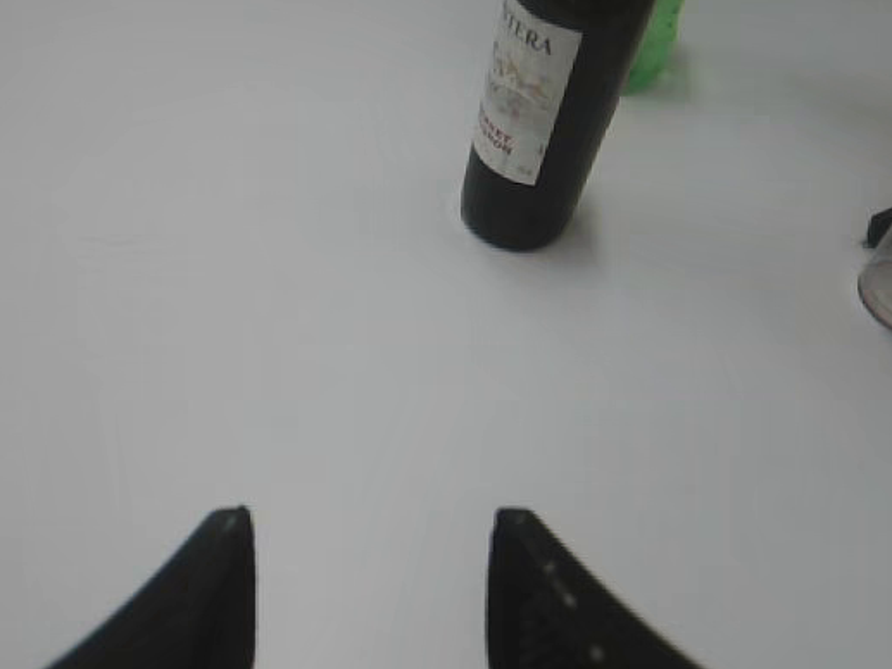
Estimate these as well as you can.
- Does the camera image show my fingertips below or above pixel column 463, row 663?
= above
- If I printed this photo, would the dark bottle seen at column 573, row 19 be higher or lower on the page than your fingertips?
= higher
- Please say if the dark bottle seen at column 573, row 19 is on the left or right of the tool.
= right
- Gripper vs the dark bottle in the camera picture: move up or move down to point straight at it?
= up
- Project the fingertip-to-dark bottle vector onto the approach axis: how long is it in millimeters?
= 256
